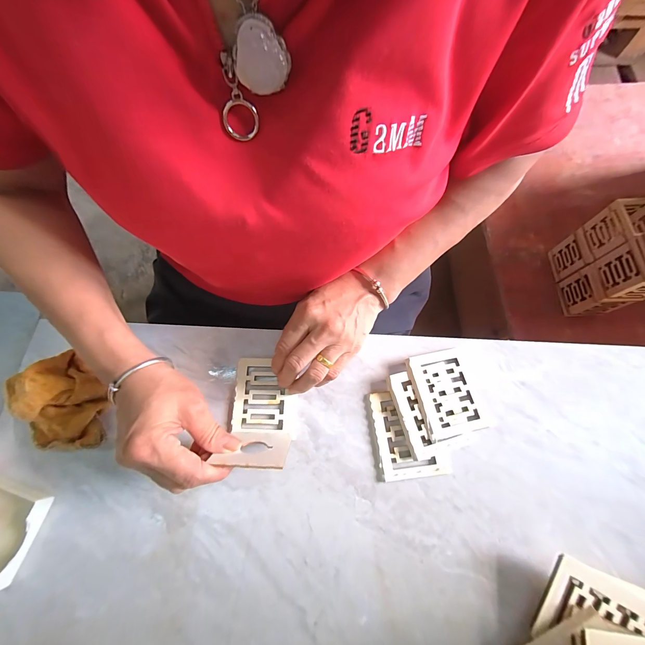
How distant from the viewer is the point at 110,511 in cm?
27.5

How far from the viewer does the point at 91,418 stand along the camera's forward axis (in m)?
0.285

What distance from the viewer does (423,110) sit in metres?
0.170

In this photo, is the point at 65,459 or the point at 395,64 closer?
the point at 395,64

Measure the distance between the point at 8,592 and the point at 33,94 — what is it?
1.292 ft

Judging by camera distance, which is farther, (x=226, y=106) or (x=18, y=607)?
(x=18, y=607)

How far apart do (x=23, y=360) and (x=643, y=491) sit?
25.02 inches

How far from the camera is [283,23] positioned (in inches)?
5.46

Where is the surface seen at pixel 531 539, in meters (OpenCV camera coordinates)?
(0.183, 0.190, 0.253)

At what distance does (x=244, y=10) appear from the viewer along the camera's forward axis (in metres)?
0.132

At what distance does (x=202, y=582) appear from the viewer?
0.253m

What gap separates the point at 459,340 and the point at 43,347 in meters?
0.470

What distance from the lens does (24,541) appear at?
10.27 inches

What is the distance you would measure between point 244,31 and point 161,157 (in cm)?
7.8

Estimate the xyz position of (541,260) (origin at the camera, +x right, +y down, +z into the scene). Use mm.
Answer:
(456, -129, 603)

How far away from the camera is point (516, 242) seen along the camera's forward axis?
0.621m

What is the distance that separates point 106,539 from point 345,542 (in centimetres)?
22.1

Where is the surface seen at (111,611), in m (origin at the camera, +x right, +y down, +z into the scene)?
(-0.183, 0.251, 0.251)

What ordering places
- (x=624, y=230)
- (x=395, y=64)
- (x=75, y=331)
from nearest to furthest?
(x=395, y=64) < (x=75, y=331) < (x=624, y=230)

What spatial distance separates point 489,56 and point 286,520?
369mm

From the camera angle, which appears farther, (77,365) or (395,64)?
(77,365)

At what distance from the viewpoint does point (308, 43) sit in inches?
5.59

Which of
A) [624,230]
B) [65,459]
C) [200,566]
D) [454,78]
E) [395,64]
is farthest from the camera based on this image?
[624,230]
